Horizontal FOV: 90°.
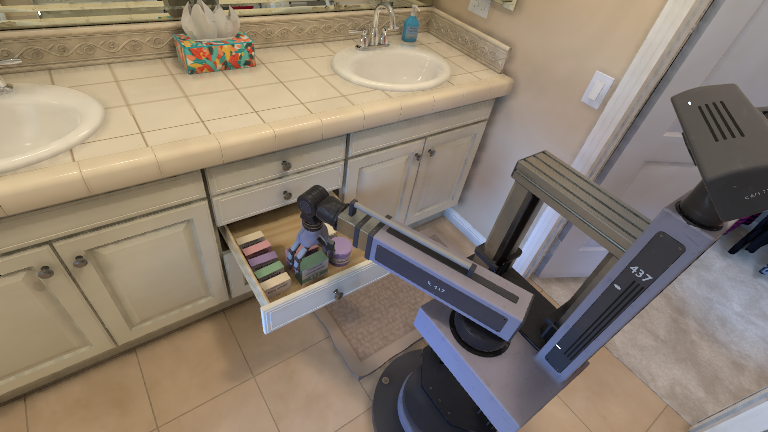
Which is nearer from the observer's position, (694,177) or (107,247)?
(107,247)

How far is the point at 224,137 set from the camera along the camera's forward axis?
1059mm

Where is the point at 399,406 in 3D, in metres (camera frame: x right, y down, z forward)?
(0.056, 0.687, 1.399)

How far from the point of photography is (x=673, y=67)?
129.3 cm

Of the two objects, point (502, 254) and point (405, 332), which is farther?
point (405, 332)

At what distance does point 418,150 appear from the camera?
5.356 feet

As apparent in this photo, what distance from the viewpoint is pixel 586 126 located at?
4.818ft

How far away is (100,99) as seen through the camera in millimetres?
1106

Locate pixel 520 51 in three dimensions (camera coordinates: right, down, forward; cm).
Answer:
(55.9, -67.4, 159.2)

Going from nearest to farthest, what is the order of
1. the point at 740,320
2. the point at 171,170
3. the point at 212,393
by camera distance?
the point at 171,170
the point at 212,393
the point at 740,320

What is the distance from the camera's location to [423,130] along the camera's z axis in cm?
156.8

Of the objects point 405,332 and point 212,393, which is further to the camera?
point 405,332

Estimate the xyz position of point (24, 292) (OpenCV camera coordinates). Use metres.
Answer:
(-0.945, 0.201, 1.020)

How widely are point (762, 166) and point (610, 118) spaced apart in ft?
3.48

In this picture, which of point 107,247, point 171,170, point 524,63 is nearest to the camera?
point 171,170

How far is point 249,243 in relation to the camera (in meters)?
1.32

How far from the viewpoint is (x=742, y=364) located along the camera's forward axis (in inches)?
72.59

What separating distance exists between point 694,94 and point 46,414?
194.5 centimetres

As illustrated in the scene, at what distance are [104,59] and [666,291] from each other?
9.015 feet

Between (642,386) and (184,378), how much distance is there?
1885 millimetres

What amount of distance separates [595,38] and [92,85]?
1.63 meters

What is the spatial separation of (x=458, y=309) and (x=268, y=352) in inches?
37.44

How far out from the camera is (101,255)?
1.09 metres
